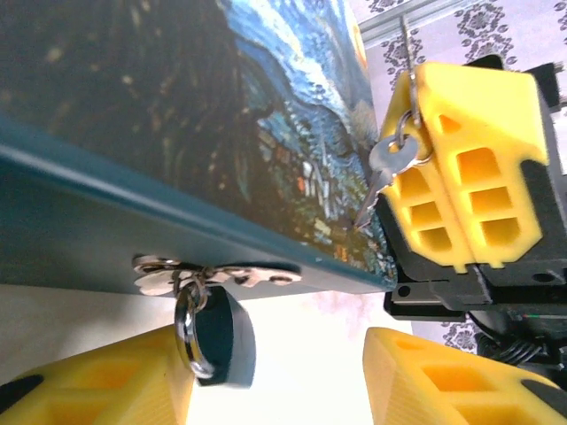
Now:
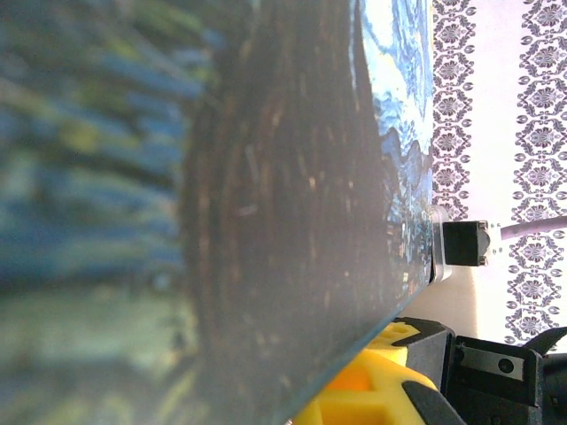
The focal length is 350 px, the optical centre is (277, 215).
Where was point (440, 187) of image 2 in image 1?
hidden
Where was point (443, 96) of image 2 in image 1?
hidden
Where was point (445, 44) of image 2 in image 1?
hidden
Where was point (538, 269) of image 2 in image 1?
hidden
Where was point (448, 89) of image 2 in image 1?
hidden
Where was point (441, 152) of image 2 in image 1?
hidden
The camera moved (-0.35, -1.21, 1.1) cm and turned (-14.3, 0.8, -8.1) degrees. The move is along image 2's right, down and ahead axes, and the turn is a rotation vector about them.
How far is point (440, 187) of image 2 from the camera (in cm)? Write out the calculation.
In image 1: hidden, so can't triangulate
Depth by eye: about 60.0 cm
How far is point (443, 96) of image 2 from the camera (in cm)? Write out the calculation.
In image 1: hidden, so can't triangulate
Depth by eye: about 58.8 cm
